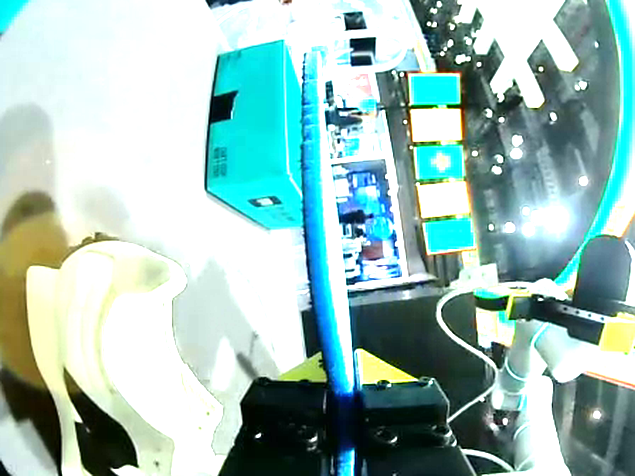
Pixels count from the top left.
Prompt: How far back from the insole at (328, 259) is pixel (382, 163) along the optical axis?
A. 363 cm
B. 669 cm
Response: B. 669 cm

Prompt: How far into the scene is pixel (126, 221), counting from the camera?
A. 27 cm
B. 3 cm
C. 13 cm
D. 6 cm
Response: A. 27 cm

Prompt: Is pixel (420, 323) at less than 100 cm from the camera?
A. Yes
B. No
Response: B. No

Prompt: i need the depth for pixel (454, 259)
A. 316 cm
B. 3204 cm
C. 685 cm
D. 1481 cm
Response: C. 685 cm

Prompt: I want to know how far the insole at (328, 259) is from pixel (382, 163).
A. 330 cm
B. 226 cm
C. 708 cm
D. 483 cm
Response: C. 708 cm

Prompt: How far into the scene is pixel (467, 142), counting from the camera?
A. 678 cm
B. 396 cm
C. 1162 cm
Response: A. 678 cm

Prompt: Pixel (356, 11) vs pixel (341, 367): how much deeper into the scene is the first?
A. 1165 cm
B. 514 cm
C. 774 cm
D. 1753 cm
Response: B. 514 cm

